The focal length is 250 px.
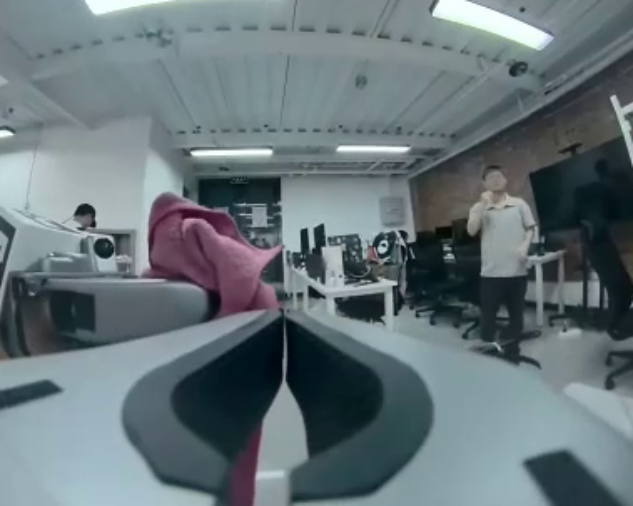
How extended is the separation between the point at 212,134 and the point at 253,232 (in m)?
1.893

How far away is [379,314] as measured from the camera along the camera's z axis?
2.497 meters

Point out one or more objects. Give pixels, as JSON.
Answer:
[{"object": "cloth", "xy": [196, 244]}]

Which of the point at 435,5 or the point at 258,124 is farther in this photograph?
the point at 258,124

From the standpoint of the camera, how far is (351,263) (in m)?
2.064

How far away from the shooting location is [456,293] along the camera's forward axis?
3.023 meters

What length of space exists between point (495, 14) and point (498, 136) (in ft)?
8.350

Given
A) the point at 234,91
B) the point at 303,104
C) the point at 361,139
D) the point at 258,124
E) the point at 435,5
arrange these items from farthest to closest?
1. the point at 361,139
2. the point at 258,124
3. the point at 303,104
4. the point at 234,91
5. the point at 435,5

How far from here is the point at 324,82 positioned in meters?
2.363

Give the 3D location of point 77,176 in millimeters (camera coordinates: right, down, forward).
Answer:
(-2997, -799, 2290)

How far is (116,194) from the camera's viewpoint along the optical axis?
7.960 feet

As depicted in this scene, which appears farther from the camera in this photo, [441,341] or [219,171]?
[219,171]

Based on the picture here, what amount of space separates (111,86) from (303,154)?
2.956m

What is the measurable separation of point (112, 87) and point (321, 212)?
11.932 feet

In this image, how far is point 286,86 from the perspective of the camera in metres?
2.371

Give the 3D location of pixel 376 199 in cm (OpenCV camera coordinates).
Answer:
(114.4, -97.7, 464.5)

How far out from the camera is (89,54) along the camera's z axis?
123.8 centimetres

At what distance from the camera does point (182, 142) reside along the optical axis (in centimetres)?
322.9
